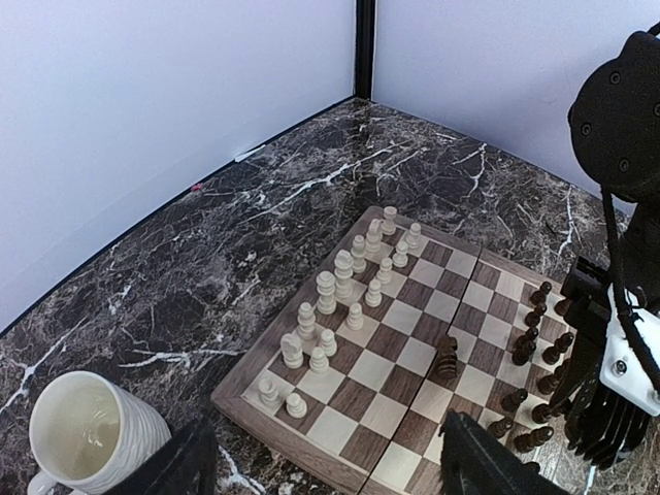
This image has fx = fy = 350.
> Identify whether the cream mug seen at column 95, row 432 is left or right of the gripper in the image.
I'm going with left.
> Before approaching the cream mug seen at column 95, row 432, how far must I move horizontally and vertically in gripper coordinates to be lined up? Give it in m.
It's 0.208 metres to the left and 0.164 metres down in the gripper's frame.
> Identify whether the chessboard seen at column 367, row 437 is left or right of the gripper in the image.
I'm going with right.
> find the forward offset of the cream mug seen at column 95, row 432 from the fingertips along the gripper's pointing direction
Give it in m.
0.094 metres or so.
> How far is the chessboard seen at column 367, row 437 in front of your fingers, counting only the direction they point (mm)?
It's 103 millimetres.
